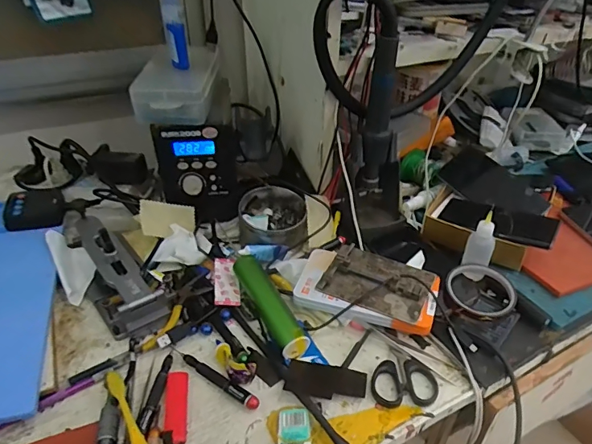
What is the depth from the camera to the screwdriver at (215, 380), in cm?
49.0
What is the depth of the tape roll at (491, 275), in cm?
59.0
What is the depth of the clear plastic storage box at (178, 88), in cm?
62.9
